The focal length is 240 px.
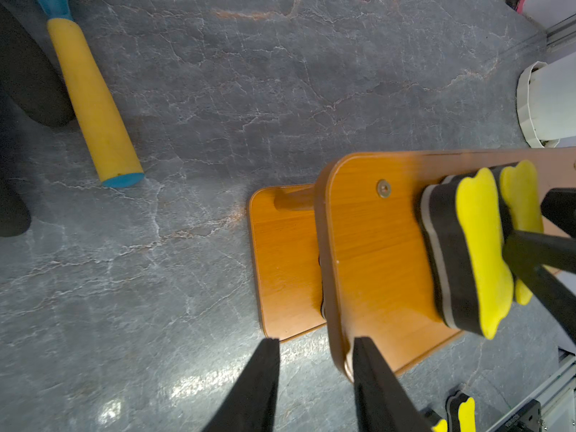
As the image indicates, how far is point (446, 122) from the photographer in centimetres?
33.6

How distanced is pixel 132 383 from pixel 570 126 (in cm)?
69.1

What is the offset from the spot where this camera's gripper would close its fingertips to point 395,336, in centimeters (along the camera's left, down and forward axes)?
(-3.9, 0.2, 1.1)

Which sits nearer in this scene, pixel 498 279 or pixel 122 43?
pixel 498 279

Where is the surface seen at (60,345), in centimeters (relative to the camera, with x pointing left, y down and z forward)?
(15.1, 8.1, 18.0)

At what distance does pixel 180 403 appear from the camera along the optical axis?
20.6 centimetres

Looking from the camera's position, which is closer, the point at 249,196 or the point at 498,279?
the point at 498,279

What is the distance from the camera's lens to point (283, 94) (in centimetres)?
24.1

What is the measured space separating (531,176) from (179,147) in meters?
0.238

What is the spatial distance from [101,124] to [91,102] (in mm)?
14

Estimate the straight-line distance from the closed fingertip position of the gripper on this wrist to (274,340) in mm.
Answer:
15

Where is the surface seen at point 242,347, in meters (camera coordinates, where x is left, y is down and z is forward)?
(0.039, 0.111, 0.224)

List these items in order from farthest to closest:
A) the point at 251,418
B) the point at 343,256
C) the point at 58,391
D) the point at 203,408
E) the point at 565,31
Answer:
the point at 565,31
the point at 203,408
the point at 58,391
the point at 343,256
the point at 251,418

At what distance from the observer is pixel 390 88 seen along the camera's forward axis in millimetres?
294

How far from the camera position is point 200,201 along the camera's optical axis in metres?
0.212

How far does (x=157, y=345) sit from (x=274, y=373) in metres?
0.154

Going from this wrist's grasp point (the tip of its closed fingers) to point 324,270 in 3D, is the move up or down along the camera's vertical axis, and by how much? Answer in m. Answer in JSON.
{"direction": "up", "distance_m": 0.028}

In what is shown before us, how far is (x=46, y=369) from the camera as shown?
6.99 inches

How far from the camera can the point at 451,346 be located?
1.095ft

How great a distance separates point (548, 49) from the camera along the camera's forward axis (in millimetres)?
488

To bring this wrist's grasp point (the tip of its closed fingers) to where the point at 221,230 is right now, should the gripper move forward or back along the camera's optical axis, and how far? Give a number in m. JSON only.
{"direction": "forward", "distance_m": 0.123}

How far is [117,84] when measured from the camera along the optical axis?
0.631 feet

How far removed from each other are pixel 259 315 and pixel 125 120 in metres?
0.183

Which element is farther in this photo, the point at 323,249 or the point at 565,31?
the point at 565,31

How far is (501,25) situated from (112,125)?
0.618 metres

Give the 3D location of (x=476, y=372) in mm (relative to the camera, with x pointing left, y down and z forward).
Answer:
(-299, 232, 357)

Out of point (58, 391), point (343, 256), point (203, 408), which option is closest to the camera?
point (343, 256)
